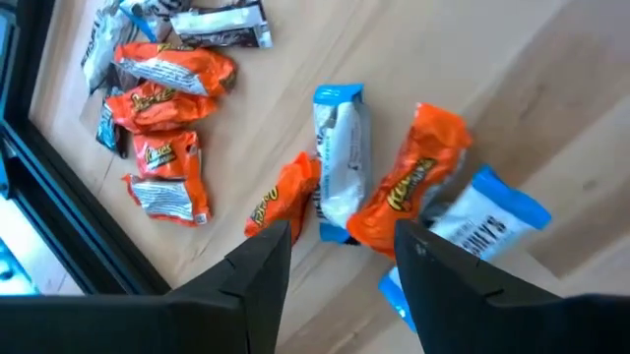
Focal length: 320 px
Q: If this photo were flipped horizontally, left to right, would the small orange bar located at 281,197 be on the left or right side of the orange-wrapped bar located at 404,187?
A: Right.
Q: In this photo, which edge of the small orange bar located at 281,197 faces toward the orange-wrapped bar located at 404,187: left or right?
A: Right.
